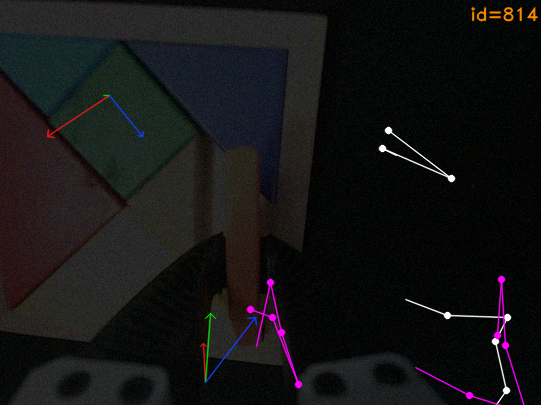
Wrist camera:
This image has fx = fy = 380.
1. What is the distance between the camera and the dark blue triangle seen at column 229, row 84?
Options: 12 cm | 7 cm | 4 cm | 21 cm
12 cm
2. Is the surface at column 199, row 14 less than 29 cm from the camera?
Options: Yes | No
Yes
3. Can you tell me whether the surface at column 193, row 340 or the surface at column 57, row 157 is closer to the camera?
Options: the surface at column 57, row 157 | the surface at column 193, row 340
the surface at column 193, row 340
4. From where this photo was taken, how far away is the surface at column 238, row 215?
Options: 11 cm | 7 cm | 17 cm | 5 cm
11 cm
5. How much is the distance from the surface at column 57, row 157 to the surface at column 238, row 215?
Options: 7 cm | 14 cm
7 cm
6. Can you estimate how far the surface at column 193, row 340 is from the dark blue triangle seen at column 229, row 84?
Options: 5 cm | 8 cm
8 cm
